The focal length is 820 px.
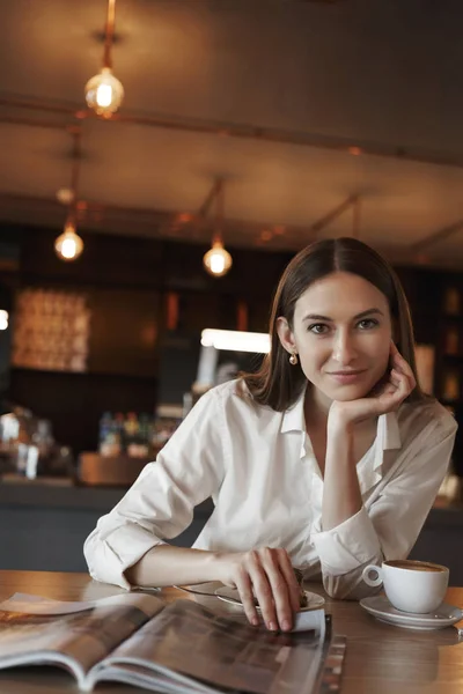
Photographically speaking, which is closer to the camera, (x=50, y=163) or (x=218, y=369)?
(x=50, y=163)

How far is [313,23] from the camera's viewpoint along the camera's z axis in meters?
2.96

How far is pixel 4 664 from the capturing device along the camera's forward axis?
2.56 feet

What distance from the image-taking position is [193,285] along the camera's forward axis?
6805mm

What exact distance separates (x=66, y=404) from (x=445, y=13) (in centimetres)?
464

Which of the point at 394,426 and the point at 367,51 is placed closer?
the point at 394,426

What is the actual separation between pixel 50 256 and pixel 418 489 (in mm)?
5535

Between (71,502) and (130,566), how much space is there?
1.47m

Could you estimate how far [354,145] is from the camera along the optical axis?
4141 millimetres

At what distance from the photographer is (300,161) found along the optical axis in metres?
4.54

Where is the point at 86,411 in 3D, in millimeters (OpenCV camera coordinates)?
(-1182, 523, 6691)

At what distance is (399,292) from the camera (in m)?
1.64

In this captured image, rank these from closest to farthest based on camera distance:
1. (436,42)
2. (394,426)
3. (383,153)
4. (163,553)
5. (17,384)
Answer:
1. (163,553)
2. (394,426)
3. (436,42)
4. (383,153)
5. (17,384)

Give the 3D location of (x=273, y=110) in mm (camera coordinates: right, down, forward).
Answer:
(193, -1079, 3750)

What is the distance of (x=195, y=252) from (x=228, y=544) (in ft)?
17.7

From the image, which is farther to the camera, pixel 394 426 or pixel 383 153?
pixel 383 153

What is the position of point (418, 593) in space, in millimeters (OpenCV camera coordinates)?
(267, 353, 1174)

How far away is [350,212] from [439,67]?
2.40 metres

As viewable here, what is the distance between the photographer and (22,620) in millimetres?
938

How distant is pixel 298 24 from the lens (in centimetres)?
297

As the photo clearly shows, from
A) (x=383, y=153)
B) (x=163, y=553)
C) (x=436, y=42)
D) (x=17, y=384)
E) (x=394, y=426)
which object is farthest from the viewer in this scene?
(x=17, y=384)

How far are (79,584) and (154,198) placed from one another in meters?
4.50

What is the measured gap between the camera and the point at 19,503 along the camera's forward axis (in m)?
2.74
